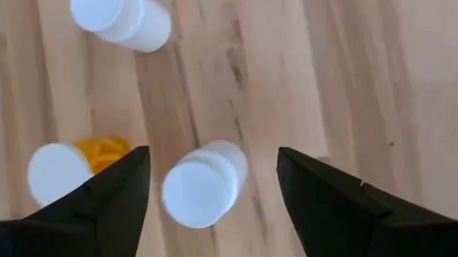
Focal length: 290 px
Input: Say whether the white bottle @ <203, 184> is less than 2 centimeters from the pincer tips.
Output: No
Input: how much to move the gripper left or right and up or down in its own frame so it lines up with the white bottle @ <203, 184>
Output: 0.3 centimeters left, 3.7 centimeters down
